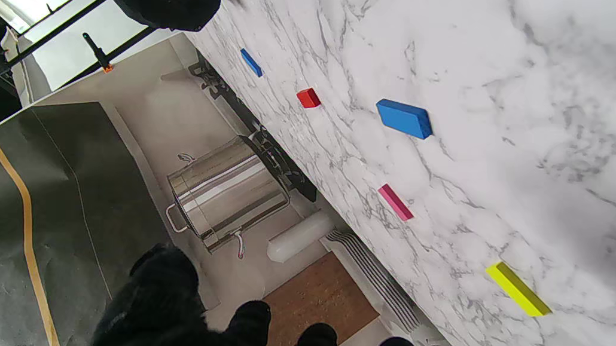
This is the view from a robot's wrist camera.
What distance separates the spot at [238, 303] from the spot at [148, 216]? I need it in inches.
approx. 13 in
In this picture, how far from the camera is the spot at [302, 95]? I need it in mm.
approx. 377 mm
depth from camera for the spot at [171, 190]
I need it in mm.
approx. 839 mm
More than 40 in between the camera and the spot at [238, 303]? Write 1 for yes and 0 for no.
0
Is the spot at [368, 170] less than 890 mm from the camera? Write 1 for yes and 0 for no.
1
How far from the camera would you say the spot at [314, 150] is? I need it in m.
approx. 0.54 m
